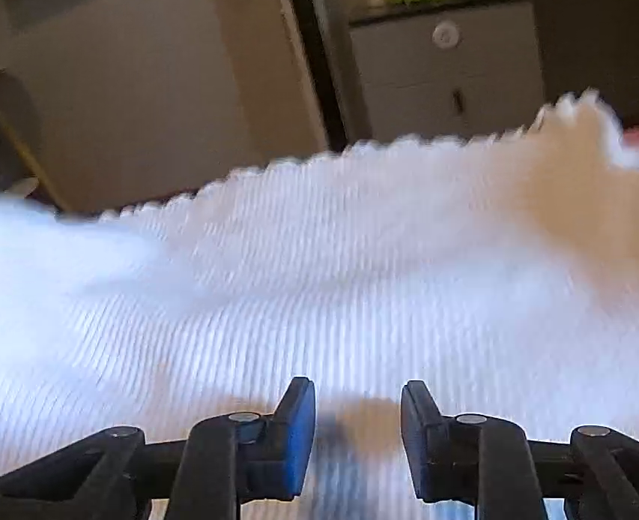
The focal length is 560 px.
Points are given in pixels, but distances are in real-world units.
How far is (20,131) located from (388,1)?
134.6 cm

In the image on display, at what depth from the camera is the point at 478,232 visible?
0.263m

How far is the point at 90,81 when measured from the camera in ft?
5.479

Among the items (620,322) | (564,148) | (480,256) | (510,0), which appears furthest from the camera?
(510,0)

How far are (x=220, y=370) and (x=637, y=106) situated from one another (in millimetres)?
1730

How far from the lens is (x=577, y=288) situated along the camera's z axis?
0.650 ft

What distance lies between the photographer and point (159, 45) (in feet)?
5.251

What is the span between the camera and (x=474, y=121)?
117.6 cm

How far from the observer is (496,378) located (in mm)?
173

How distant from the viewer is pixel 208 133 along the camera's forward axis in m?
1.740

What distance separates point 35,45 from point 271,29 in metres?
0.819

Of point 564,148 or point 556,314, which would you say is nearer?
point 556,314

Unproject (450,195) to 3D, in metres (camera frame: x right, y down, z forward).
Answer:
(0.071, -0.035, 0.298)

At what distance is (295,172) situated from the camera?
0.359 metres

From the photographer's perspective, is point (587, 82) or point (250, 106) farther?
point (250, 106)

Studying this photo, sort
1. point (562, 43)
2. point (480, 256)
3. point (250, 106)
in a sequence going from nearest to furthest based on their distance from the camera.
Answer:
point (480, 256) < point (562, 43) < point (250, 106)

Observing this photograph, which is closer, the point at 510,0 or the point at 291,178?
the point at 291,178

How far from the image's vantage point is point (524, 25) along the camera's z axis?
1046 millimetres

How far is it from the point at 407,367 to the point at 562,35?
1.558 meters

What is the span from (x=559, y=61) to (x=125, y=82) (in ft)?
4.399

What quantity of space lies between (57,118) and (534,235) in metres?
1.863

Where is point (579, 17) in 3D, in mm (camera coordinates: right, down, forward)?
(736, -701, 1374)

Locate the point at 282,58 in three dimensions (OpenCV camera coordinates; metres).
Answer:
(-0.117, -0.601, 1.595)
